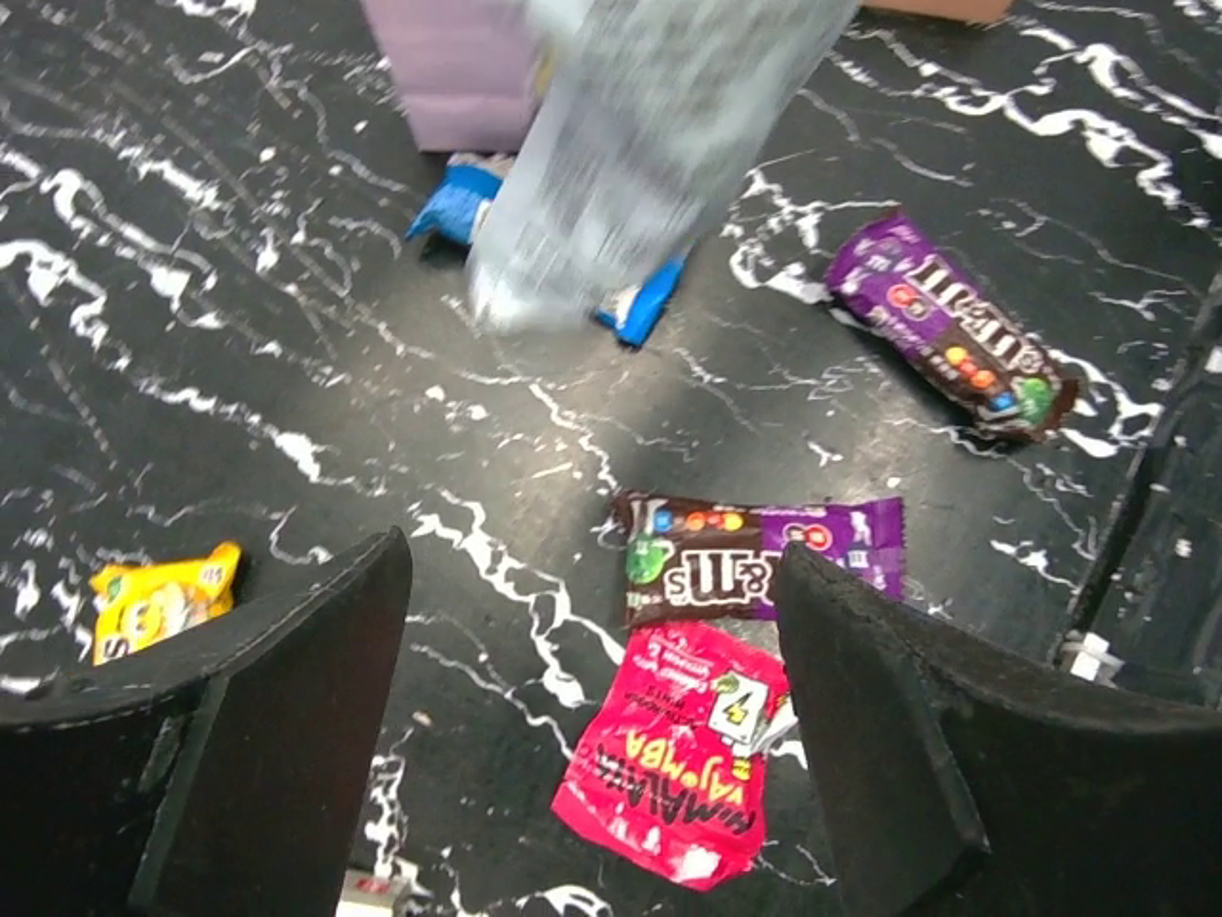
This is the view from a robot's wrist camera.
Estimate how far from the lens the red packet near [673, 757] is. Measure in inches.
12.4 in.

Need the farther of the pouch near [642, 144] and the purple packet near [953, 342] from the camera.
The purple packet.

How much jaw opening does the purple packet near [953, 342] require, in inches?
1.8 in.

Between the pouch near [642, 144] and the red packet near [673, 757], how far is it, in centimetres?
27.2 cm.

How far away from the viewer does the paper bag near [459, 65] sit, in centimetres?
30.7 cm.

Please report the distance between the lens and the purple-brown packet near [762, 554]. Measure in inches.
12.6 in.

